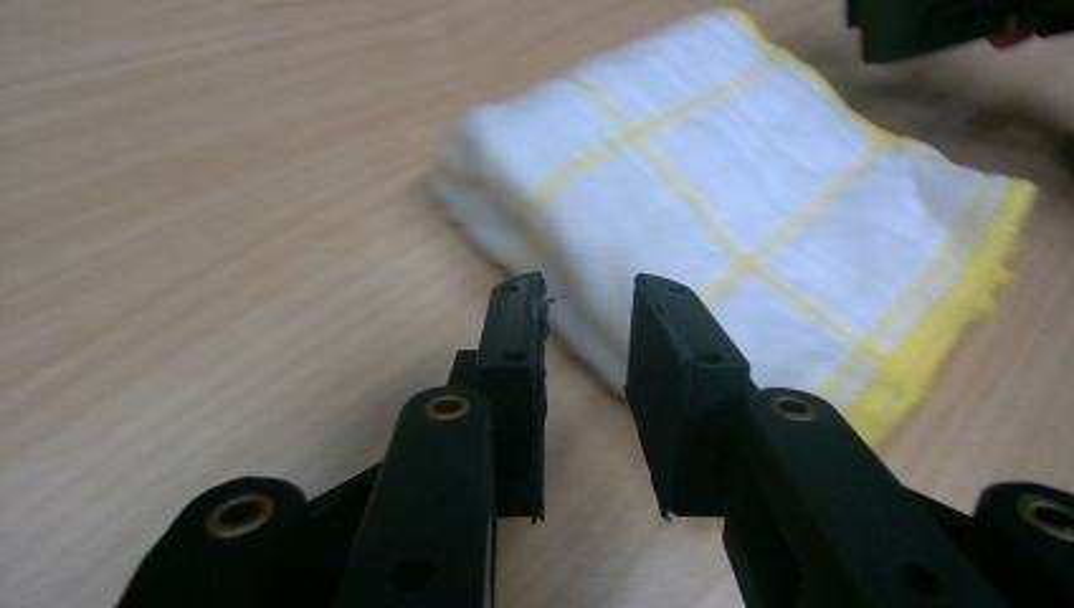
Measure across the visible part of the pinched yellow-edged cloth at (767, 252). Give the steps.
Real size: about 13.2 cm
Endpoints: (513, 102), (942, 356)
Size in the image = sqrt((942 - 513)^2 + (356 - 102)^2) = 499 px
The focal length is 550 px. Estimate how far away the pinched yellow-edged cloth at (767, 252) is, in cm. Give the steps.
Depth = focal length * real size / size in the image = 550 * 13.2 / 499 = 14.5 cm
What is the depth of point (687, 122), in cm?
16.1
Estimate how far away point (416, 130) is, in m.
0.179
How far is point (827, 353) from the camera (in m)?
0.131
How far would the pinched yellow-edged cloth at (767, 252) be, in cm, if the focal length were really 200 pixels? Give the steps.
Depth = focal length * real size / size in the image = 200 * 13.2 / 499 = 5.3 cm
